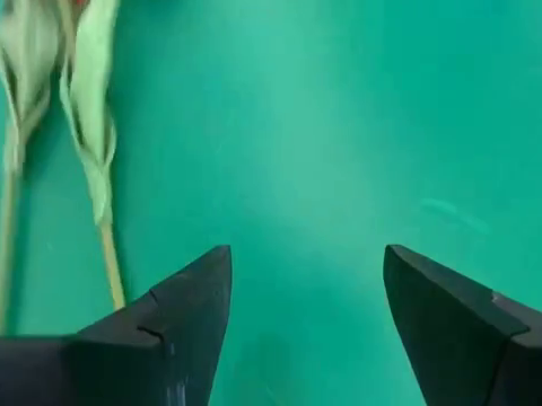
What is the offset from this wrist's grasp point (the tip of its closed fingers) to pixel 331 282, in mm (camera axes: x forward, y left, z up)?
(59, -16, -19)

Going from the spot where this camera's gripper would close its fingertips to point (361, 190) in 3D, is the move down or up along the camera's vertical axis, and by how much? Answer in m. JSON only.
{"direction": "up", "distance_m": 0.024}

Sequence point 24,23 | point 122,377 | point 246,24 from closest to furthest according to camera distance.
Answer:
point 122,377
point 24,23
point 246,24

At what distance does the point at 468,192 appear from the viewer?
0.179 meters

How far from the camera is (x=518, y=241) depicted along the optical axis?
0.175m

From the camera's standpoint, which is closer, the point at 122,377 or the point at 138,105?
the point at 122,377

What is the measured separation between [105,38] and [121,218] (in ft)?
0.271

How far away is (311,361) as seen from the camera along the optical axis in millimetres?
162

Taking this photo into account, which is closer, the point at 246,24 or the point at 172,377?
the point at 172,377

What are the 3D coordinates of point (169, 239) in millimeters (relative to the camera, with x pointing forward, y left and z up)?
(169, 46, -17)

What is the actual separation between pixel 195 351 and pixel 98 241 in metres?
0.116

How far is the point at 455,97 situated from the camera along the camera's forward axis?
18.8cm

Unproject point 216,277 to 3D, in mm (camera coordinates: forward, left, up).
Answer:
(85, 13, -17)

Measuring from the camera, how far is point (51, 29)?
163 millimetres

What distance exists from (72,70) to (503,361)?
0.626ft

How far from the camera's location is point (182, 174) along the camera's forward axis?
0.575ft

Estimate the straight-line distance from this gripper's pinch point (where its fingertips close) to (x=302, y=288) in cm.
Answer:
6.2

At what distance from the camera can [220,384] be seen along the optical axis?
0.520ft

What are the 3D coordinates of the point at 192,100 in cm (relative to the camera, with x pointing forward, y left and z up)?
(18.2, 3.9, 5.1)

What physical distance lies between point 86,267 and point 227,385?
81 mm

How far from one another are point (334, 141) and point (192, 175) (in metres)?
0.071

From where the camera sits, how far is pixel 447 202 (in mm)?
178

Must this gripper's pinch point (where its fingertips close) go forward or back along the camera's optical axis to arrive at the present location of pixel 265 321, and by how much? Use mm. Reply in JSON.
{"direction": "forward", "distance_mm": 55}

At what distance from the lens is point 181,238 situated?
0.169 m

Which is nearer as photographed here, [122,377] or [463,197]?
[122,377]

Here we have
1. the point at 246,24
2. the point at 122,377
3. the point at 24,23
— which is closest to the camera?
the point at 122,377

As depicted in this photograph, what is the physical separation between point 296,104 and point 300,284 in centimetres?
8.8
